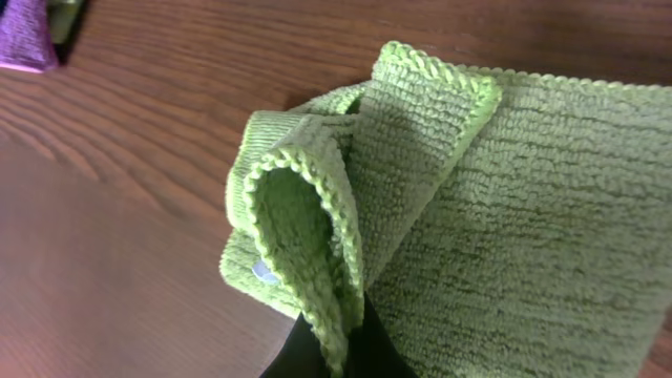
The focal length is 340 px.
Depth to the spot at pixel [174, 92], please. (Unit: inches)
Around 8.8 inches
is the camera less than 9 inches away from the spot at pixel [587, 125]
Yep
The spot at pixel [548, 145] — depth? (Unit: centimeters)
Around 10.8 centimeters
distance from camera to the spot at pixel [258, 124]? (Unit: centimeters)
Around 17.2 centimeters
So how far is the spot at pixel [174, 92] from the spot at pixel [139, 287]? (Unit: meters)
Around 0.134 meters
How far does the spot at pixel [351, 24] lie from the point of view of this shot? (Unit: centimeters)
Around 17.4 centimeters
